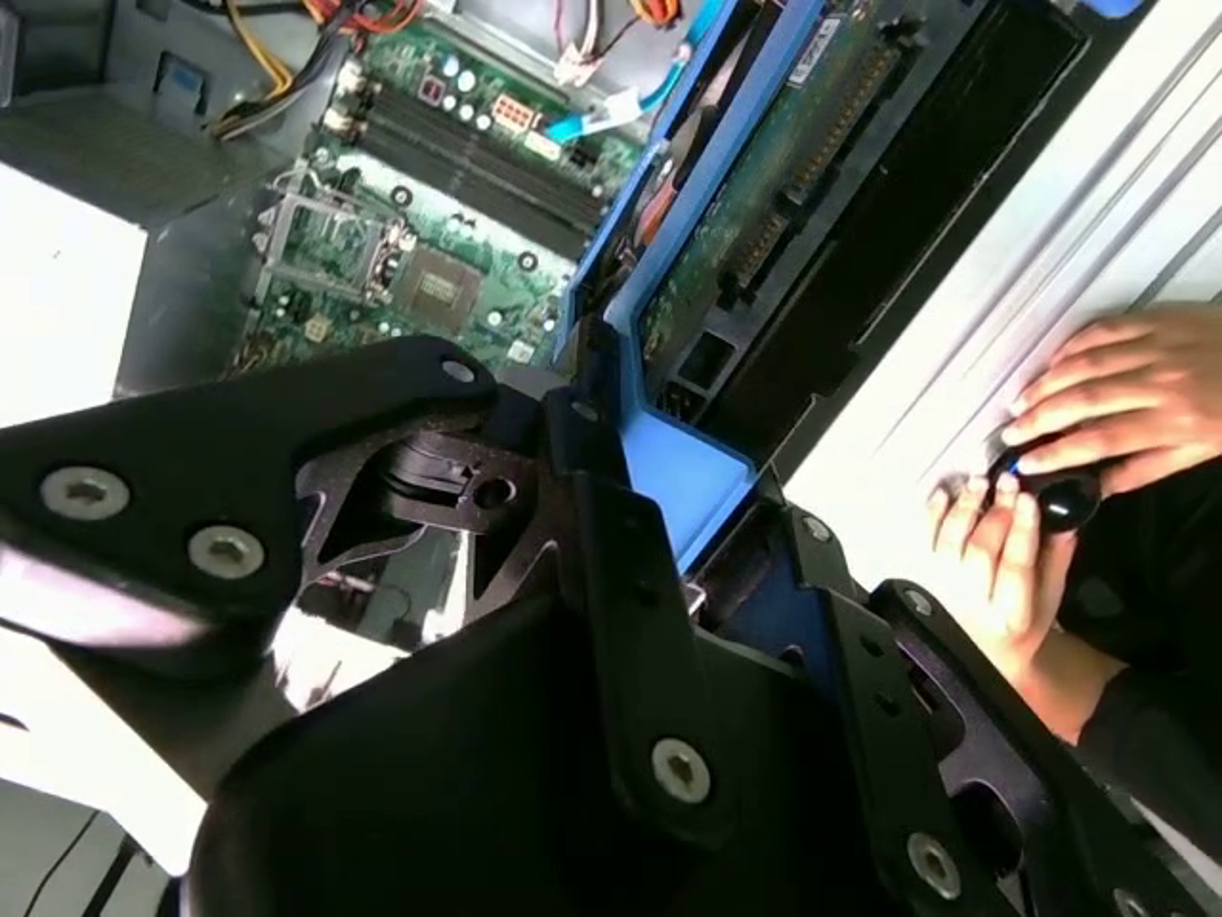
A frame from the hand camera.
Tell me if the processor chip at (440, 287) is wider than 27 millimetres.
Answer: Yes
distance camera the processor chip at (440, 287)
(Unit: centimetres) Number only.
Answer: 42.3
